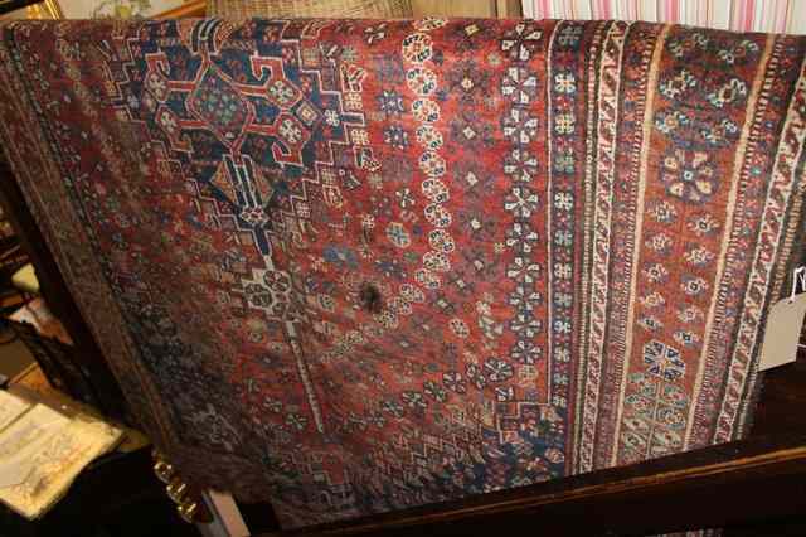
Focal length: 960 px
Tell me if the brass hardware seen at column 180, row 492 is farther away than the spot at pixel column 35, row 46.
yes

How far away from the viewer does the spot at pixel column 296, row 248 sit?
30.7 inches

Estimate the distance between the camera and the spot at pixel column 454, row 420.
31.6 inches

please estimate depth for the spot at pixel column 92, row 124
31.9 inches

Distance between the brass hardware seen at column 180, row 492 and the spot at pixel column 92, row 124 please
17.9 inches

